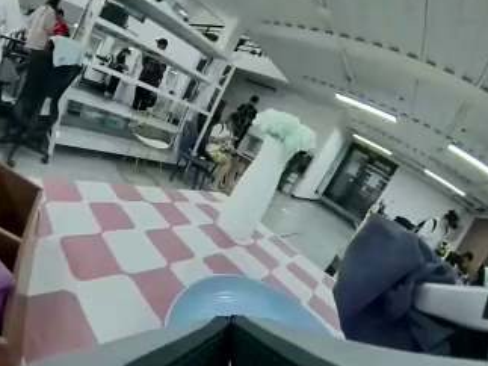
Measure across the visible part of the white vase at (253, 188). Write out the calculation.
Actual size ≈ 8.2 cm
Endpoints: (240, 180), (271, 199)
Size in the image = √((271 − 240)² + (199 − 180)²) = 36 px
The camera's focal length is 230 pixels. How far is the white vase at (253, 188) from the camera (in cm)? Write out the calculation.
Distance from the camera = focal length × actual size ÷ size in the image = 230 × 8.2 ÷ 36 = 52.4 cm
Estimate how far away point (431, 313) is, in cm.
13.9
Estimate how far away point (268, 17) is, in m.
2.99
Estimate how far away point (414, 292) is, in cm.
15.4
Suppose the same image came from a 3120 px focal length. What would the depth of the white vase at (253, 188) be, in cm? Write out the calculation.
Distance from the camera = focal length × actual size ÷ size in the image = 3120 × 8.2 ÷ 36 = 710.7 cm
